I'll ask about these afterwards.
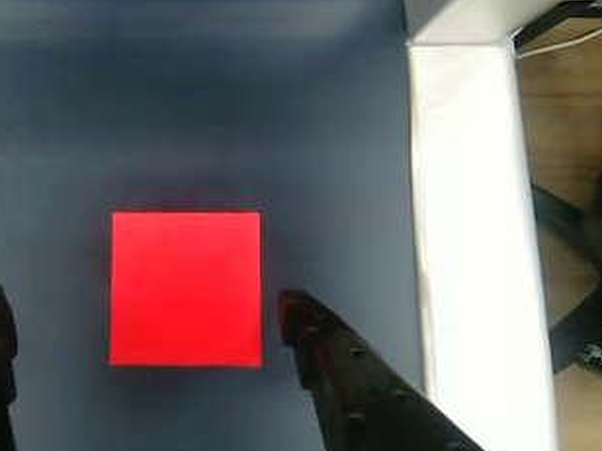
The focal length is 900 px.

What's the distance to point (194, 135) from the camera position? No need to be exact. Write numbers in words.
Two hundred five millimetres.

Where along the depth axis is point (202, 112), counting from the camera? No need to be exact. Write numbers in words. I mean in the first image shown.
Two hundred five millimetres.

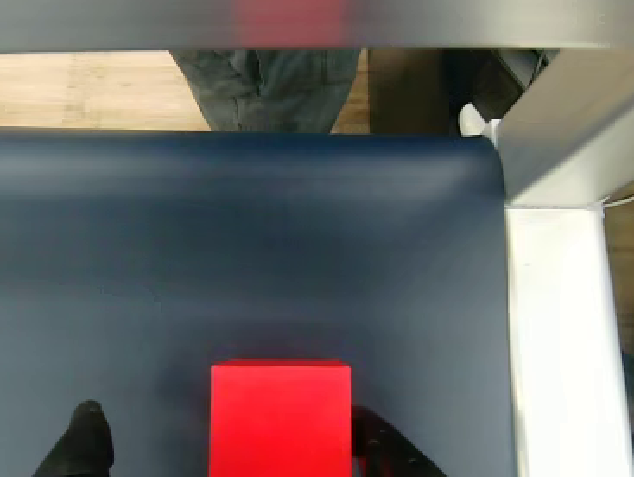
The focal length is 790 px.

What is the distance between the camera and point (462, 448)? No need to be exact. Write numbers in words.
One hundred ninety-five millimetres.

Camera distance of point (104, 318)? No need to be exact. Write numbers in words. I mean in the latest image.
One hundred ninety-nine millimetres.

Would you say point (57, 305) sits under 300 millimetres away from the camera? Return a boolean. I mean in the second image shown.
True

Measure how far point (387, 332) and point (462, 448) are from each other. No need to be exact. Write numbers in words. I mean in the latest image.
Thirty-six millimetres.

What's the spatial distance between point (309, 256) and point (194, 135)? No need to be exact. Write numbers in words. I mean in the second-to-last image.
Thirty-nine millimetres.

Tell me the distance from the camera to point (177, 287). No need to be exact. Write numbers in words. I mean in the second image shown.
Two hundred two millimetres.

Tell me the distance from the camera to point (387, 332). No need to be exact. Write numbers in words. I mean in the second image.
Two hundred one millimetres.

